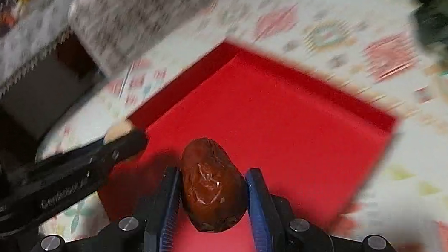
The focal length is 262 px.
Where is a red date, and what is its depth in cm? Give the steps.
Position in the image: (212, 189)
Endpoints: (182, 186), (246, 183)
Apparent size = √((246 − 182)² + (186 − 183)²) = 64 px
Real size ≈ 2.7 cm
Depth = focal length × real size / apparent size = 262 × 2.7 / 64 = 11.1 cm
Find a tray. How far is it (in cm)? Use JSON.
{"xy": [278, 111], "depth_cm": 26.4}
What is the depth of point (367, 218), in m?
0.163
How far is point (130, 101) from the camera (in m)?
0.372
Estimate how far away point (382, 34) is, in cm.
28.6
